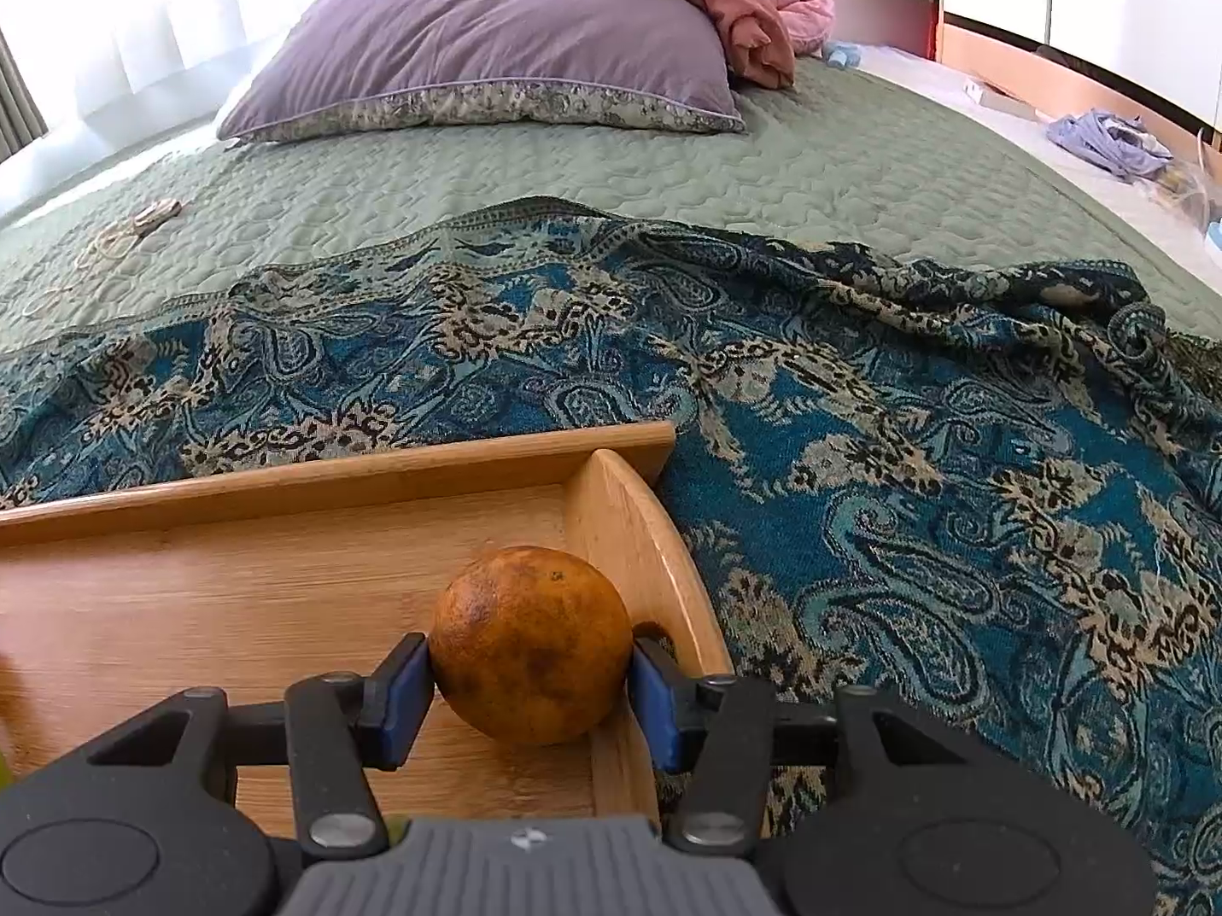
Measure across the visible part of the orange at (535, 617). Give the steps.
Actual span ≈ 4.2 cm
Edge pixels: (509, 745), (550, 548)
Span in pixels = √((550 - 509)² + (745 - 548)²) = 201 px
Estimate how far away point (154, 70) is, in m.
1.048
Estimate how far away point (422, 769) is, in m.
0.165
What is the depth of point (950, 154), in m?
0.490
